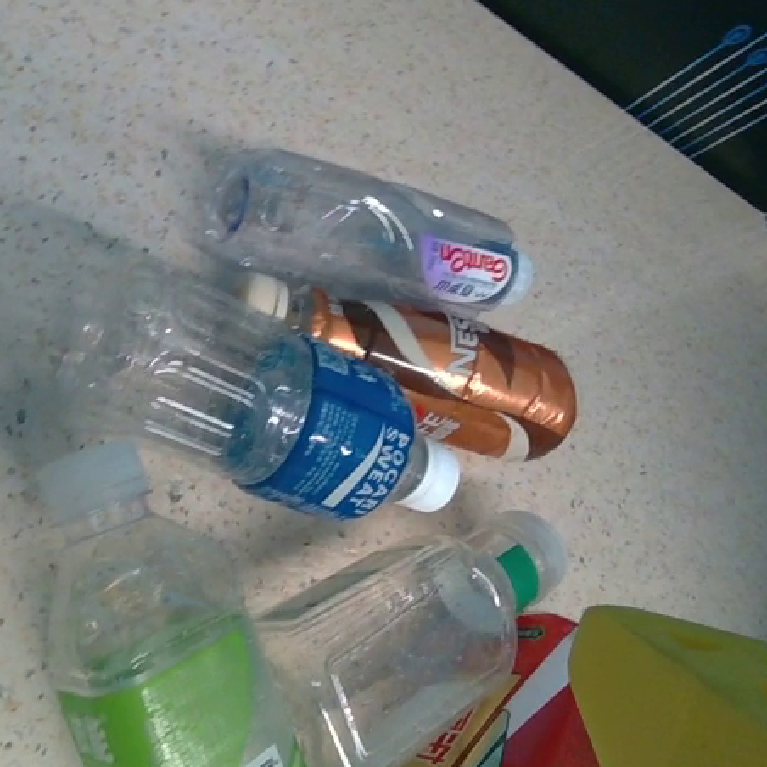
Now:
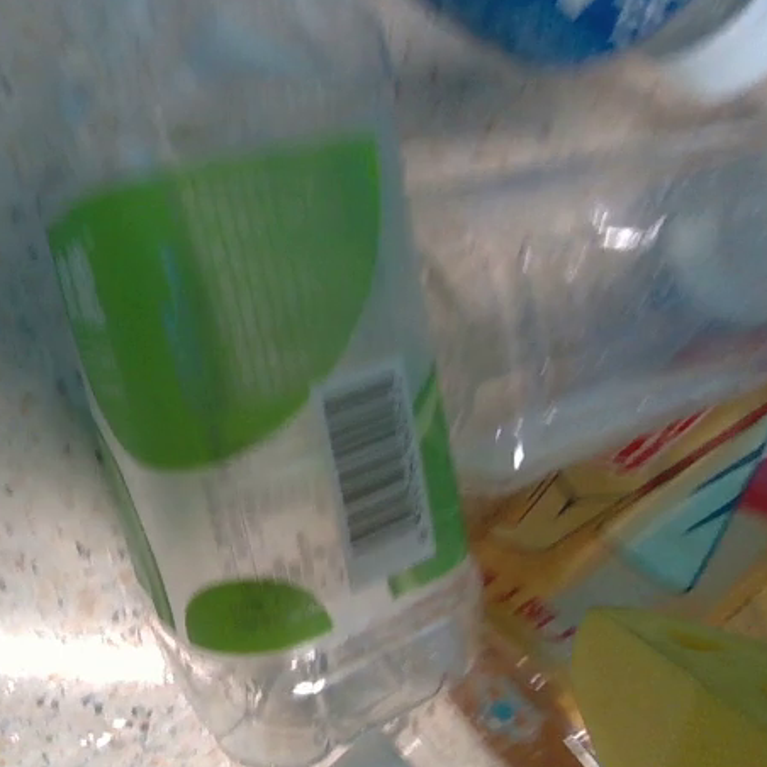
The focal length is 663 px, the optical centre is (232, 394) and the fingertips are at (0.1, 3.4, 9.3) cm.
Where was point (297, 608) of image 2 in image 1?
out of view
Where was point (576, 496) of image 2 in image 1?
out of view
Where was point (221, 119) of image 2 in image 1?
[161, 645]
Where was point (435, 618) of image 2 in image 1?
out of view
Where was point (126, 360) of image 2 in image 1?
out of view
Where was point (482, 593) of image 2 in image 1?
out of view
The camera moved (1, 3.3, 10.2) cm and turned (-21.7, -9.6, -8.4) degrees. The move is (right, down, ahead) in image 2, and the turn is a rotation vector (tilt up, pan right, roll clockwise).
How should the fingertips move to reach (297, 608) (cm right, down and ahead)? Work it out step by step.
Match in image 1: out of view, so can't triangulate
Depth ≈ 10.0 cm
Right of the camera = (x - centre x) × depth / focal length = (297 - 232) × 10.0 / 663 = 1.0 cm
Down from the camera = (y - centre y) × depth / focal length = (608 - 394) × 10.0 / 663 = 3.2 cm
From the fingertips = (right, down, depth) - fingertips = (1.0, 3.2, 10.0) - (0.1, 3.4, 9.3) = (0.9, -0.2, 0.7) cm
If I closed now, would that point be between the fingertips? maybe
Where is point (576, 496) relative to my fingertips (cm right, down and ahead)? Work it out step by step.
Match in image 1: out of view, so can't triangulate
Depth ≈ 15.2 cm
Right of the camera = (x - centre x) × depth / focal length = (576 - 232) × 15.2 / 663 = 7.9 cm
Down from the camera = (y - centre y) × depth / focal length = (496 - 394) × 15.2 / 663 = 2.3 cm
From the fingertips = (right, down, depth) - fingertips = (7.9, 2.3, 15.2) - (0.1, 3.4, 9.3) = (7.8, -1.1, 5.9) cm
If I closed now, would that point be between the fingertips? no
